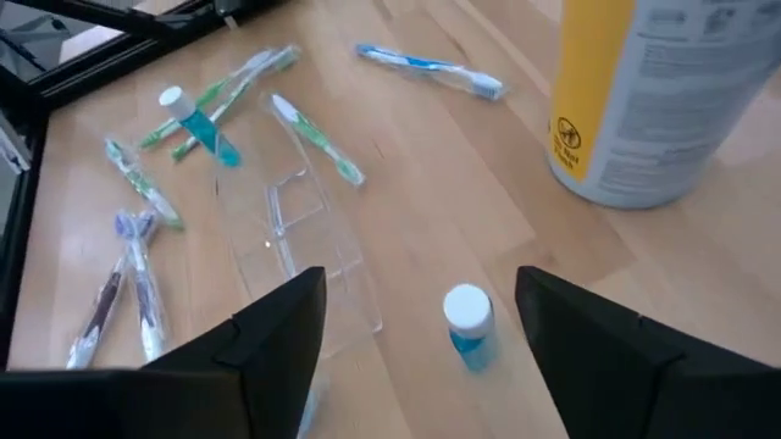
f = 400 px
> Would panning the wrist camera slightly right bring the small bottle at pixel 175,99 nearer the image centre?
No.
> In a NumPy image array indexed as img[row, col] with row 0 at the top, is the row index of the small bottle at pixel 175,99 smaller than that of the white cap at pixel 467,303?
Yes.
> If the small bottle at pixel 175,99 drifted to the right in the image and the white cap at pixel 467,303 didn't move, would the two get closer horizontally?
Yes.
